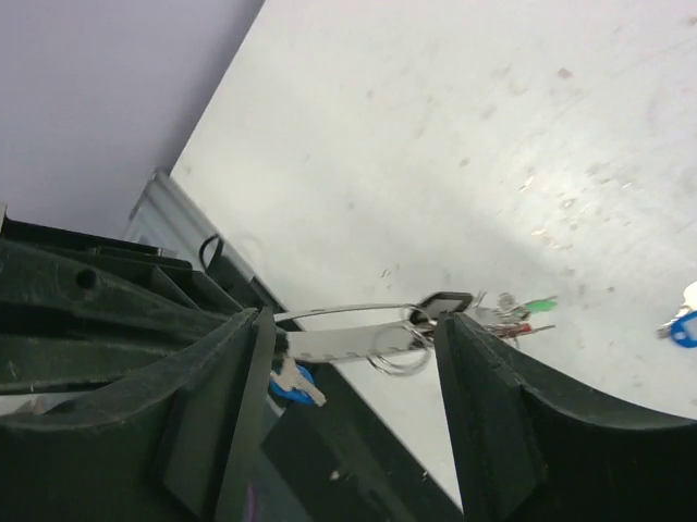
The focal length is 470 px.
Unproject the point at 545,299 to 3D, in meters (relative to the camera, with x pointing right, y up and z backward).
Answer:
(0.162, -0.032, -0.384)

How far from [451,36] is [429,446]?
389 millimetres

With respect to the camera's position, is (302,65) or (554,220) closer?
(554,220)

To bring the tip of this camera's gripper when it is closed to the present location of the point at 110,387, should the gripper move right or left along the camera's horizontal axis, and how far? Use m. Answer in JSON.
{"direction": "left", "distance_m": 0.045}

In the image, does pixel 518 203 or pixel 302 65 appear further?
pixel 302 65

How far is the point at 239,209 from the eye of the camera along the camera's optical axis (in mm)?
591

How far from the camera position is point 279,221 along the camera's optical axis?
552 millimetres

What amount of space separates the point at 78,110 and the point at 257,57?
0.221 m

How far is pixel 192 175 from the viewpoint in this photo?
64.7 cm

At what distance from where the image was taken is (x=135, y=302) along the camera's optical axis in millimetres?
192

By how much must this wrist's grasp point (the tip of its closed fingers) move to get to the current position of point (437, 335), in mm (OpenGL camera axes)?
(28, -7, -7)

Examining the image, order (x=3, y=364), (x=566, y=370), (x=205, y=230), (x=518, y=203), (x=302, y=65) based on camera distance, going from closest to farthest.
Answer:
(x=3, y=364) < (x=566, y=370) < (x=518, y=203) < (x=302, y=65) < (x=205, y=230)

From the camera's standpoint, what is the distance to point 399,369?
1.478ft

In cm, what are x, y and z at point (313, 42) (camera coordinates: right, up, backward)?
(-4.1, 25.5, -55.1)

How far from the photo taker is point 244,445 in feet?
0.390

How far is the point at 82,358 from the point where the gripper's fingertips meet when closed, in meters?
0.113

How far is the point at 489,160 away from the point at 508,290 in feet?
0.389

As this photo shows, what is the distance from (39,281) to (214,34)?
526 millimetres

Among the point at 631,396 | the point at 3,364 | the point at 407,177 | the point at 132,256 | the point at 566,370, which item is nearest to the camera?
the point at 3,364

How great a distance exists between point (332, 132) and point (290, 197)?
0.088 meters

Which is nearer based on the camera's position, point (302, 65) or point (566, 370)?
point (566, 370)

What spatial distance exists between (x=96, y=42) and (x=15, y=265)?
45.1cm

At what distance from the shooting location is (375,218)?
1.580ft

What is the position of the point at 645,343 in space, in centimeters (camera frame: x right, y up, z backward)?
(22.1, -6.1, -34.2)

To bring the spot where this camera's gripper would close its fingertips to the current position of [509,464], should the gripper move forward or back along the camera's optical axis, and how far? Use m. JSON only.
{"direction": "back", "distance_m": 0.069}

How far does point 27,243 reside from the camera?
0.206 m

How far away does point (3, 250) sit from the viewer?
17.9 centimetres
